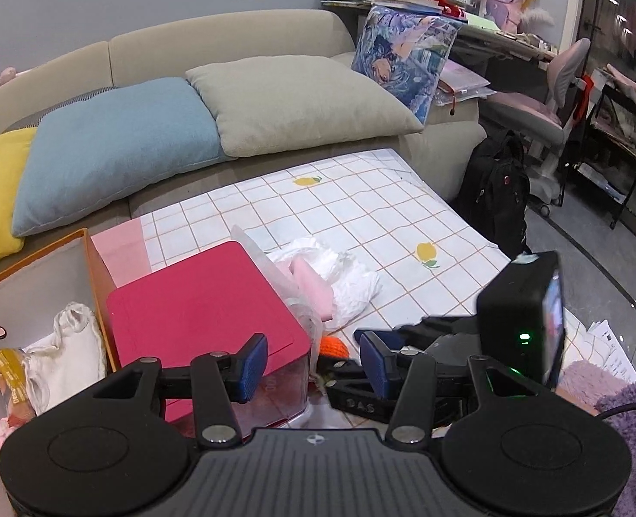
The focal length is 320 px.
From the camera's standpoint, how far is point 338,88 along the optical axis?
607mm

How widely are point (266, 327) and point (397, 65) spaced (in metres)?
0.792

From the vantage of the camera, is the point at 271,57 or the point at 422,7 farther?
the point at 422,7

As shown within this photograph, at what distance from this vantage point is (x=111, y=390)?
0.072m

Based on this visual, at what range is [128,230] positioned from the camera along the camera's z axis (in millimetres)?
420

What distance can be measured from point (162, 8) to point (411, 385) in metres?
1.378

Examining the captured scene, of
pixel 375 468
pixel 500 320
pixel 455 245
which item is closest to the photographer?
pixel 375 468

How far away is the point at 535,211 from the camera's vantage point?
3.987 feet

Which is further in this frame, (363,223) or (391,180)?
(391,180)

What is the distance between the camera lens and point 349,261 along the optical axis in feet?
1.192

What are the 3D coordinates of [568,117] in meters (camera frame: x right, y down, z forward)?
(1.159, -0.656, 1.047)

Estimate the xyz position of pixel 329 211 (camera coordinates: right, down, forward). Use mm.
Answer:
(17, -69, 469)

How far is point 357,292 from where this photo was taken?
13.45 inches

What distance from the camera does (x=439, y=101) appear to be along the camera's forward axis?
75.0 cm

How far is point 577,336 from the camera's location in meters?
0.316

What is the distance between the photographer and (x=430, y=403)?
70 mm

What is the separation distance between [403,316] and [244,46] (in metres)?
1.110

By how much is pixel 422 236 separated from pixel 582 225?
139.9cm

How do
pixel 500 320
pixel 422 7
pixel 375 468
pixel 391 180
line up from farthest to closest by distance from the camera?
pixel 422 7 → pixel 391 180 → pixel 500 320 → pixel 375 468

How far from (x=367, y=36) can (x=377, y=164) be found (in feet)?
1.686

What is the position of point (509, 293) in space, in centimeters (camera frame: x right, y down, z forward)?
(8.0, 1.4, 11.7)

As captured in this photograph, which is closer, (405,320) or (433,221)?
(405,320)

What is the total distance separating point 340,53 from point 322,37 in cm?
10.6
